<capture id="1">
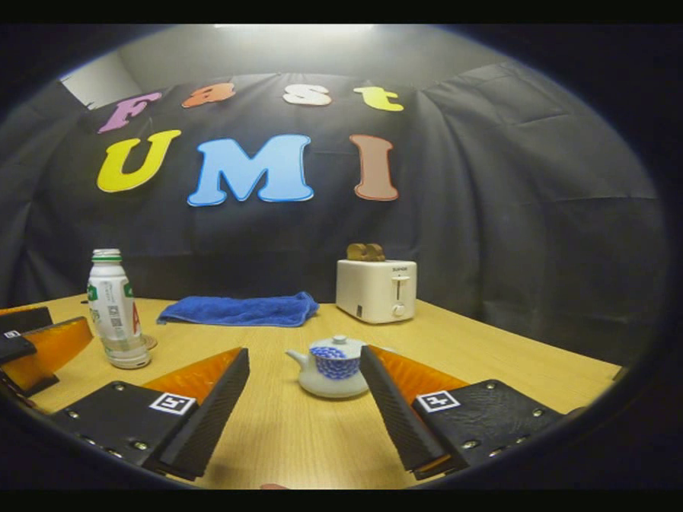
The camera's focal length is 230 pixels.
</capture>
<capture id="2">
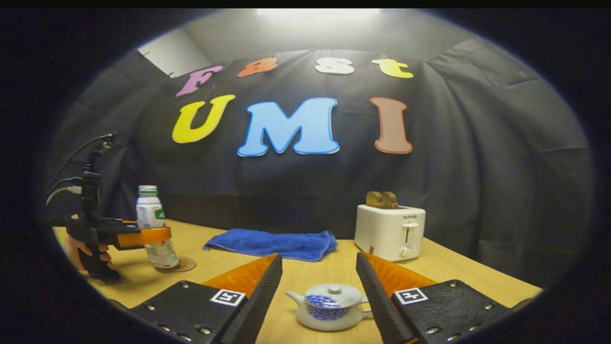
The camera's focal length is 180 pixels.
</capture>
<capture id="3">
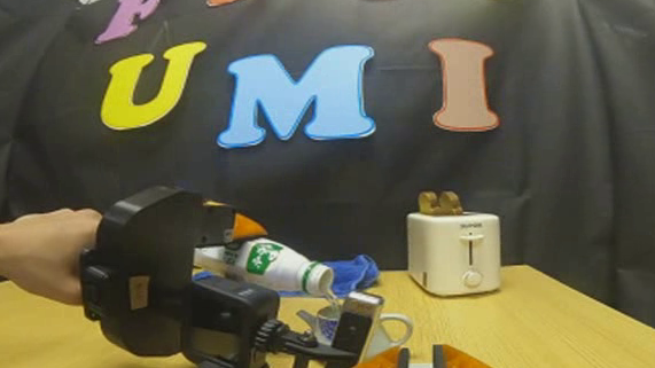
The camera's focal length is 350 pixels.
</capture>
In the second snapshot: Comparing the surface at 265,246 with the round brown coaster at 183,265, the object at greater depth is the surface at 265,246.
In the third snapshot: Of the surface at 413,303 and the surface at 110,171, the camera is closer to the surface at 413,303.
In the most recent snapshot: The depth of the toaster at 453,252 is 515 millimetres.
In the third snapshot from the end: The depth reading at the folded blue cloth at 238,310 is 458 millimetres.
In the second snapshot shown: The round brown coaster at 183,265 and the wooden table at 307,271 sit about 277 millimetres from each other.
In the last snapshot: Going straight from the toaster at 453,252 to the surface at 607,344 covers 299 millimetres.
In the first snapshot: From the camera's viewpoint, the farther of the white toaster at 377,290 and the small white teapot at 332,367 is the white toaster.
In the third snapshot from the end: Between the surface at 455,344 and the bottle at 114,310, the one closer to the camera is the bottle at 114,310.
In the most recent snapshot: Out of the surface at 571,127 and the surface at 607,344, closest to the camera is the surface at 607,344.
